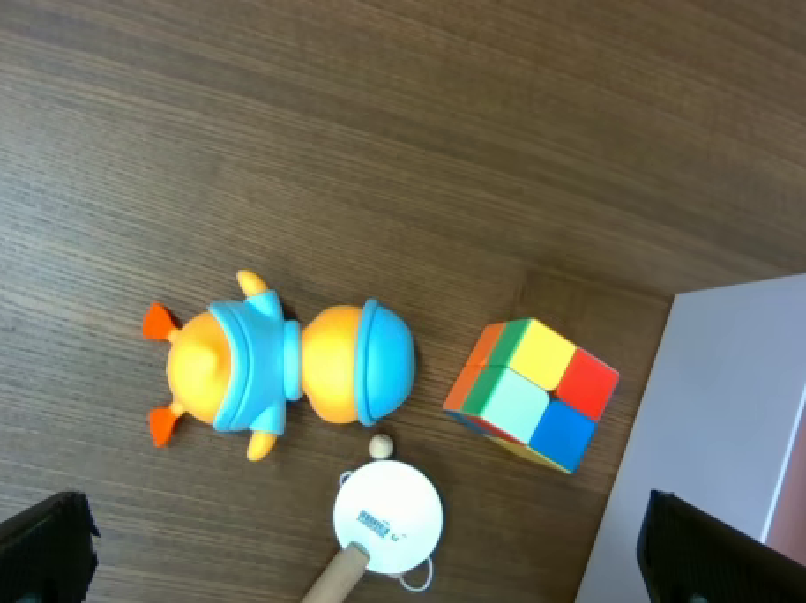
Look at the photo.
Q1. To bring the colour cube at <535, 387> into the middle of the view after focusing on the blue-and-orange toy, should I tell the operator to pan right or left?
A1. Right

Q2. If the photo were flipped upside down, which of the blue-and-orange toy or the wooden handle would end up nearer the bottom edge?
A2. The blue-and-orange toy

Q3. If the gripper is at the image centre, which way, left or right, must it move in the image to reach the blue-and-orange toy?
A3. Left

Q4. With scissors working down from the picture's top, which of the wooden handle or the colour cube at <535, 387> do they reach first?
A4. The colour cube

